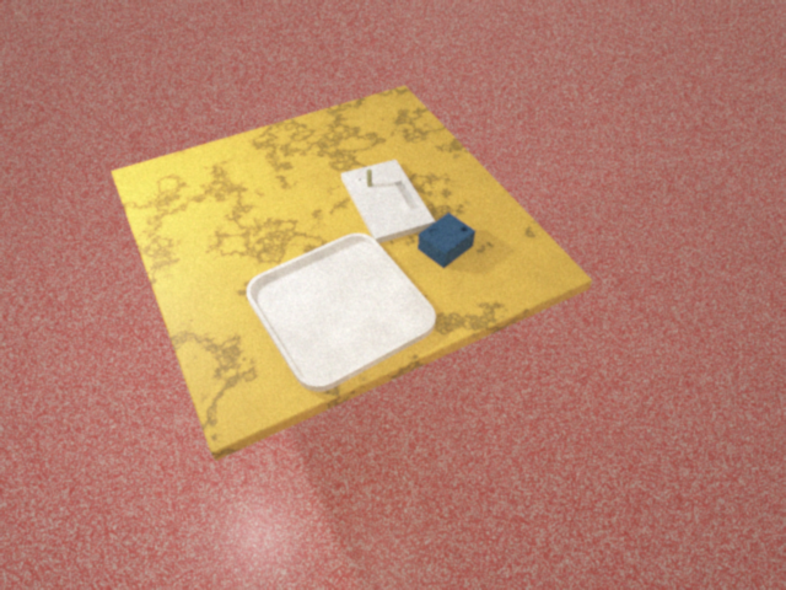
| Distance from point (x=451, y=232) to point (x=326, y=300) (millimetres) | 263 |
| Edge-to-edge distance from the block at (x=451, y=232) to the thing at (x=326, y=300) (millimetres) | 64 |
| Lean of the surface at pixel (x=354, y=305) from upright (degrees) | 90 |
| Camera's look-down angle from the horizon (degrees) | 52 |
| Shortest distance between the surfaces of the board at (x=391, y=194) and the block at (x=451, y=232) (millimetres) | 18 |
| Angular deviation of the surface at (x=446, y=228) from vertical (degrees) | 89 |
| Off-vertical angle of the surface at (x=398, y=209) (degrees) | 90 |
